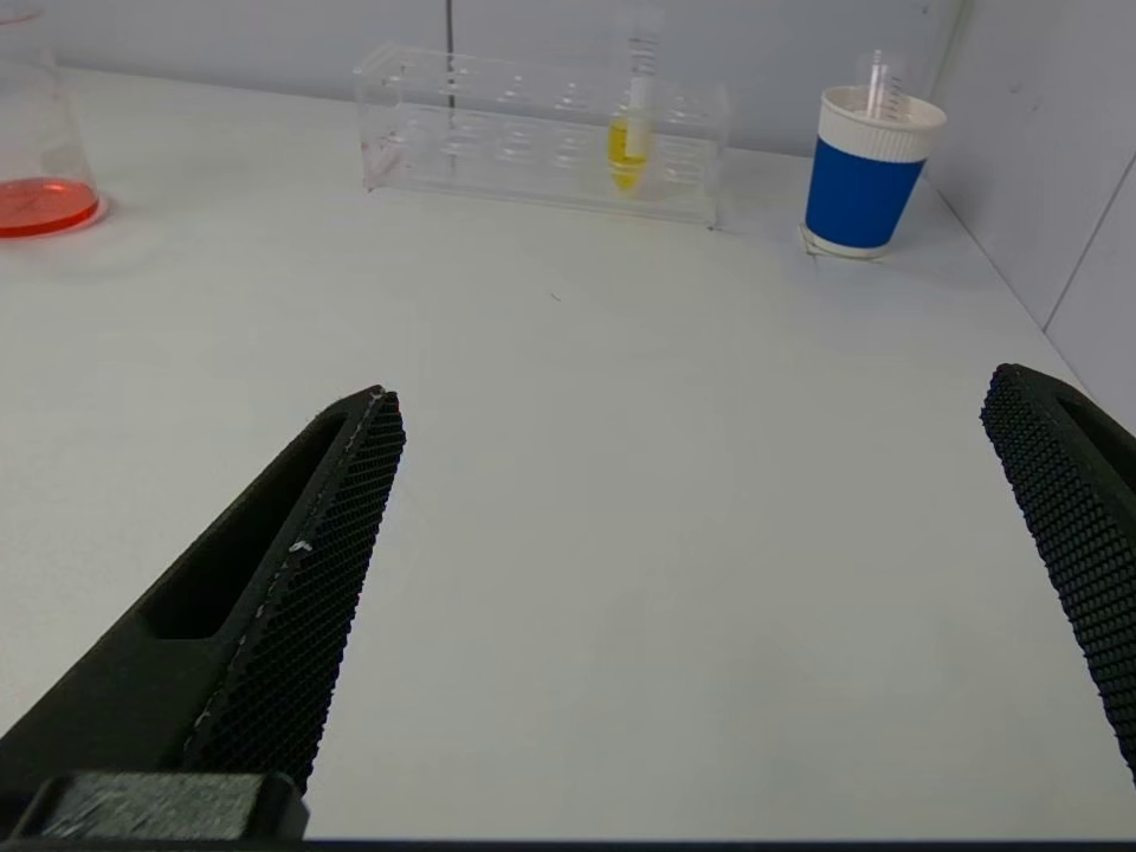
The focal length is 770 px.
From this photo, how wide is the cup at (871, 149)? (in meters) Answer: 0.064 meters
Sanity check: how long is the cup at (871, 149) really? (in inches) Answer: 3.5 inches
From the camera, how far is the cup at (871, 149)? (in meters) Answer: 0.461 meters
